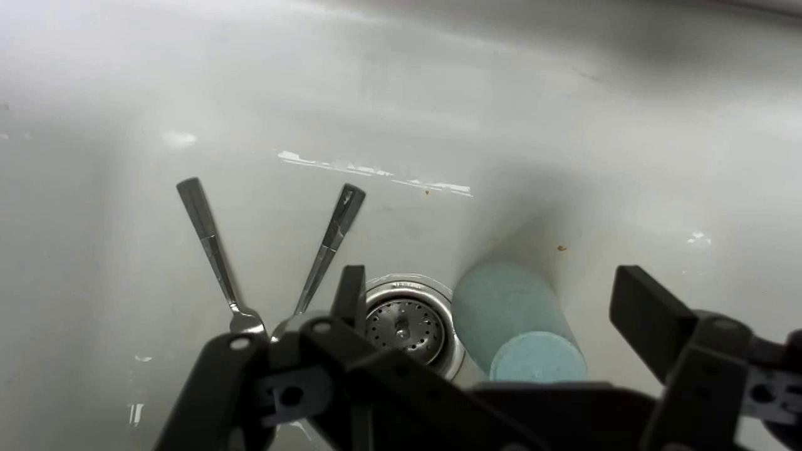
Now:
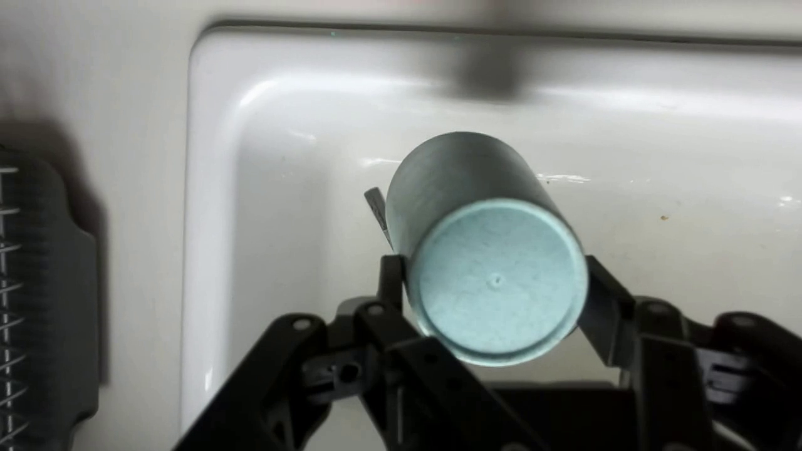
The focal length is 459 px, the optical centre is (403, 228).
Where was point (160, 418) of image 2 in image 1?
out of view
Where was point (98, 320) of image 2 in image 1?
out of view
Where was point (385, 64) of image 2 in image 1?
out of view
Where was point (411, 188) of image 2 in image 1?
moved
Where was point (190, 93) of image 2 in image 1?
out of view
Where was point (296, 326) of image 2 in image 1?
on the gripper
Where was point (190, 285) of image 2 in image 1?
out of view
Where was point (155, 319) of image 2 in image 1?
out of view
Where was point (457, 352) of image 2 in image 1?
moved
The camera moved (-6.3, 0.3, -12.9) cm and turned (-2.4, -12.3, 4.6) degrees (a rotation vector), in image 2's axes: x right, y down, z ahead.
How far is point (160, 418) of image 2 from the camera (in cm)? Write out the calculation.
Match in image 1: out of view, so can't triangulate
Estimated depth ≈ 44.0 cm
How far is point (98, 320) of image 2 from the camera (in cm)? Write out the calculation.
Match in image 1: out of view, so can't triangulate
Estimated depth ≈ 43.1 cm
